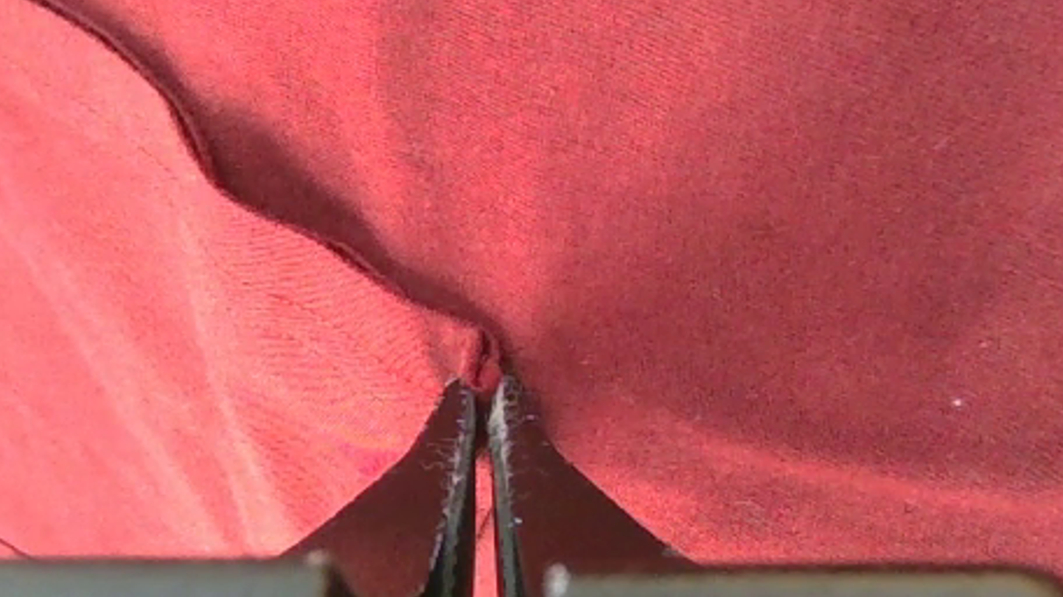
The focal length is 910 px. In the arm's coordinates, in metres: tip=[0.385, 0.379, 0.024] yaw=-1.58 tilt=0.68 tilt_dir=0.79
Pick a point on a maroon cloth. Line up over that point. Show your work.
Maroon cloth: at (227, 89)
Spot straight below the gripper: (498, 402)
Gap right in the image: about -0.051 m
Gap up in the image: about 0.048 m
Image right, in the arm's axes = (cos(yaw), sin(yaw)) = (cos(-1.58), sin(-1.58)) = (-0.009, -1.000)
Image up, in the arm's axes = (-sin(yaw), cos(yaw)) = (1.000, -0.009)
Move = gap right * image right + gap up * image up = -0.051 * (-0.009, -1.000) + 0.048 * (1.000, -0.009) = (0.048, 0.051) m
Goal = tip + move = (0.385, 0.379) + (0.048, 0.051) = (0.433, 0.430) m
Distance to move = sqrt(0.048^2 + 0.051^2) = 0.070 m
Lined up to begin with (within 0.02 m)? 0.070 >= 0.02, so no
